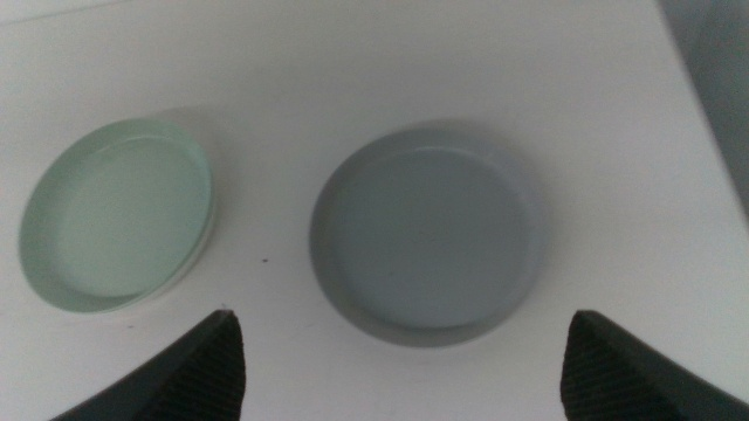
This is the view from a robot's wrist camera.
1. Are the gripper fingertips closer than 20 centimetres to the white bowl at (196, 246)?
no
